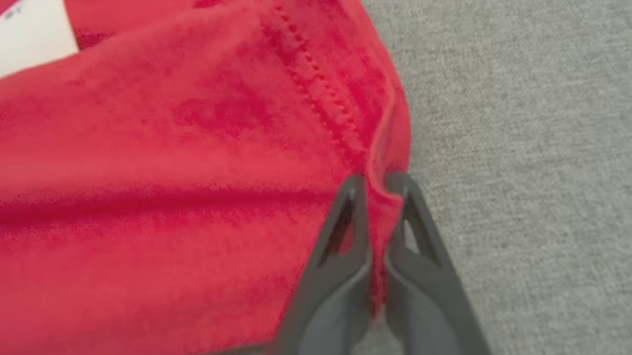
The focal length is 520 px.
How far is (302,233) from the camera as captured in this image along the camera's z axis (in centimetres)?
11.0

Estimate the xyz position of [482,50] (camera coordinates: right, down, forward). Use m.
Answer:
(0.047, -0.036, 0.141)

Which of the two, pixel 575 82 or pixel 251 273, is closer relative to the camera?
pixel 251 273

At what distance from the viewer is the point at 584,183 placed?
114 mm

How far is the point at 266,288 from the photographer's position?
103 mm

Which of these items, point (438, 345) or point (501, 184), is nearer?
point (438, 345)

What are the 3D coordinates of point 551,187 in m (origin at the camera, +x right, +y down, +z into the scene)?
(0.054, 0.003, 0.115)

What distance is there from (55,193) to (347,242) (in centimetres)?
6.4

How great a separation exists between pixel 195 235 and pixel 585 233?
0.08 m

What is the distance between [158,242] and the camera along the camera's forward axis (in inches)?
4.36

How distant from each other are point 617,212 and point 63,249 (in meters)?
0.12

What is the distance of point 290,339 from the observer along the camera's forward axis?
6.8cm

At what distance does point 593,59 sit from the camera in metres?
0.14

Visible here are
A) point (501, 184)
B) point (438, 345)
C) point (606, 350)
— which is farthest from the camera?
point (501, 184)

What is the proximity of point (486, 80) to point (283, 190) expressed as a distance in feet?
0.21

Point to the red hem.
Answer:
(376,192)

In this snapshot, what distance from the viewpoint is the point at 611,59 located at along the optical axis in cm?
13.4

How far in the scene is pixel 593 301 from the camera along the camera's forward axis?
10.1 centimetres
